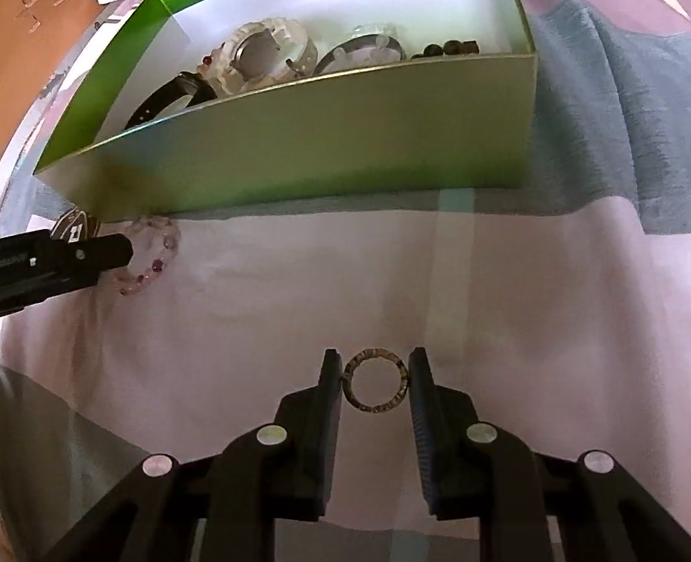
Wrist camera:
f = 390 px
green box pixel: column 334, row 148
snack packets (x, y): Not in the image.
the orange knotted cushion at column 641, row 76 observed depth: No orange knotted cushion in view.
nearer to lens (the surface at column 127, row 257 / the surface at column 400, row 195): The surface at column 400, row 195.
